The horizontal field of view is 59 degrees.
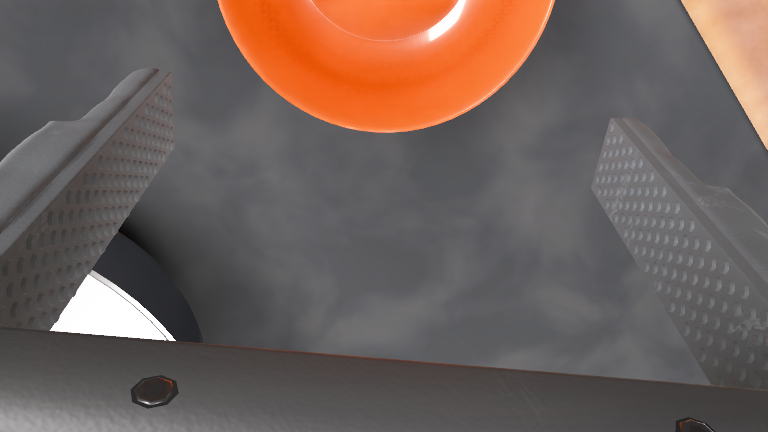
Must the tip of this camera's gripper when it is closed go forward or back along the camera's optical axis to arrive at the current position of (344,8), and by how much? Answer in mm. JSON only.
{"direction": "forward", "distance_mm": 64}

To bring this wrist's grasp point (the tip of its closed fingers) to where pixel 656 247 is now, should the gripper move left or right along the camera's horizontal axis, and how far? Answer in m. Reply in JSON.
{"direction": "right", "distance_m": 0.064}

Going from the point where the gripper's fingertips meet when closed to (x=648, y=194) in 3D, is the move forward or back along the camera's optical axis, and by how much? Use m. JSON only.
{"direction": "back", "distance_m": 0.033}

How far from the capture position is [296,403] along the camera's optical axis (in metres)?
0.072

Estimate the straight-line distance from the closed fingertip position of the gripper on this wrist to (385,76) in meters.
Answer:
0.073

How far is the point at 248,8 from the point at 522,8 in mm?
97

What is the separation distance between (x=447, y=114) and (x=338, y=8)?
6.5cm

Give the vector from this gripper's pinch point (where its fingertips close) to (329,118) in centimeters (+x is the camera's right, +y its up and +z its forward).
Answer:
(-2.2, 1.0, 4.0)

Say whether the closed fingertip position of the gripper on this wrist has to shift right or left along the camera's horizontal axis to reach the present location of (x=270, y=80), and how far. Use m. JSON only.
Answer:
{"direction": "left", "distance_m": 0.042}

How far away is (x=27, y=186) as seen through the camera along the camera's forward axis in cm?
12.7

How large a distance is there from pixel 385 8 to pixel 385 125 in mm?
54

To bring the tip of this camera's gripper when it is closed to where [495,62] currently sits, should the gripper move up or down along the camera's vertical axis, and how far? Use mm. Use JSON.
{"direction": "up", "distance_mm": 30}

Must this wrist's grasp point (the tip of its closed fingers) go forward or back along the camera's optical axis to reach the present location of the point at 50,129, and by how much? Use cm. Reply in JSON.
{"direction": "back", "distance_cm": 5.5}

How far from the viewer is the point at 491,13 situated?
26.2cm

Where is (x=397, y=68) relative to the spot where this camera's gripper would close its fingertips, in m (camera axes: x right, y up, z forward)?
(0.003, 0.034, 0.068)

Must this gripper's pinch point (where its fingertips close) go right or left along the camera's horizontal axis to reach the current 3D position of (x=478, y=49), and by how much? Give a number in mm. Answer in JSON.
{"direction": "right", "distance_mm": 34}

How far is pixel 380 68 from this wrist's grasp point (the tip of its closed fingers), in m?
0.076

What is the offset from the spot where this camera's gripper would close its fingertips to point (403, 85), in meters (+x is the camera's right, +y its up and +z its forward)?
(0.006, 0.026, 0.062)

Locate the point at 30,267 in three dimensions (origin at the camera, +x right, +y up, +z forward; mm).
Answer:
(-61, -9, 119)

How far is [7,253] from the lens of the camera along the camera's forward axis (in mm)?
110
